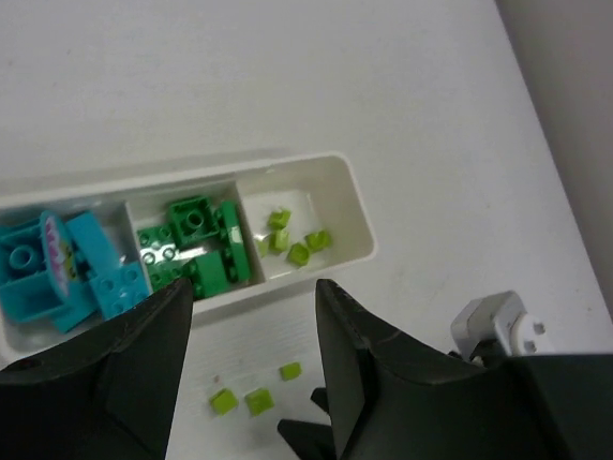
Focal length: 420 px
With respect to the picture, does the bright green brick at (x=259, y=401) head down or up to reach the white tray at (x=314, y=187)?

Up

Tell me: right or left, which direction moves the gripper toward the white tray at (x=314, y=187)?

Right

